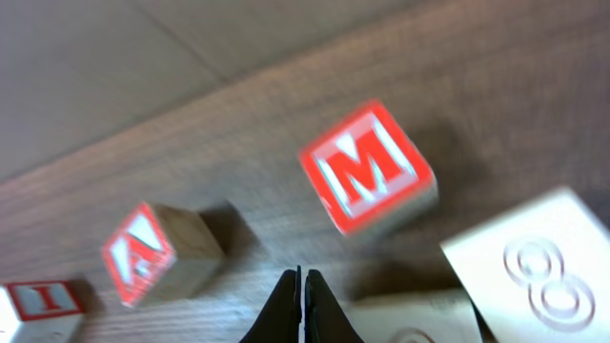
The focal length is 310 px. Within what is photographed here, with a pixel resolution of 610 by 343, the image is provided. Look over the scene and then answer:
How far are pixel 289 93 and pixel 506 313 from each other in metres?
0.12

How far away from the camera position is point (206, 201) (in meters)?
0.15

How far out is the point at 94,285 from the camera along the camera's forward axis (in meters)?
0.17

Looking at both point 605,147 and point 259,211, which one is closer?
point 605,147

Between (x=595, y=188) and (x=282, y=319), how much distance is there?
3.88 inches

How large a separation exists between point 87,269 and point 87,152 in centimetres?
7.7

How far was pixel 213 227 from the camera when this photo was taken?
0.14 m

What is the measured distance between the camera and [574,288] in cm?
6.3

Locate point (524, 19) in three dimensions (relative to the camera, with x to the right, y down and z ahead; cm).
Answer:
(8.2, -5.5, 11.2)

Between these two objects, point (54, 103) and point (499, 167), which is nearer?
point (499, 167)

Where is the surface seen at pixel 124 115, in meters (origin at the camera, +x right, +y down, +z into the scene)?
(-0.107, -0.033, 0.185)

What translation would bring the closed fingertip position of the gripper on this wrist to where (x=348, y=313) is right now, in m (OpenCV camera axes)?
(0.015, 0.010, 0.001)

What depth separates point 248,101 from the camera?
155mm

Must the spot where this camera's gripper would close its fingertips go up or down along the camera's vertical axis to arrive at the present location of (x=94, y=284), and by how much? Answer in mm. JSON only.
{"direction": "down", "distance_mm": 28}

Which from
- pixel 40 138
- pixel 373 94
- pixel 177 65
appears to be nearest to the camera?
pixel 373 94

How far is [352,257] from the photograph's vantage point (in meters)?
0.11

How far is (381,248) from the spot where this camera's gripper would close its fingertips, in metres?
0.03

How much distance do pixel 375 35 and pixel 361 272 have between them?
0.324 ft

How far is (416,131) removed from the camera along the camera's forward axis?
0.381 ft

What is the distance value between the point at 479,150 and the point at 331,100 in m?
0.06

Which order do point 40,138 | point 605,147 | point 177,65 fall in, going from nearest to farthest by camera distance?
point 605,147 < point 177,65 < point 40,138

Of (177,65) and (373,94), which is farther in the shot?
(177,65)

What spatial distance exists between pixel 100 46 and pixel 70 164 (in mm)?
114

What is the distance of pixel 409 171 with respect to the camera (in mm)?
83

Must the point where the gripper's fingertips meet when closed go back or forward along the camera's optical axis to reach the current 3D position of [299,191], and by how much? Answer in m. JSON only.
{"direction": "forward", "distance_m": 0.035}

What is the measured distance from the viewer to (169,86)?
0.17 metres

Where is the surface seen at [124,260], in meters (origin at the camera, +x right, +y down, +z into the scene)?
(-0.070, 0.035, 0.121)
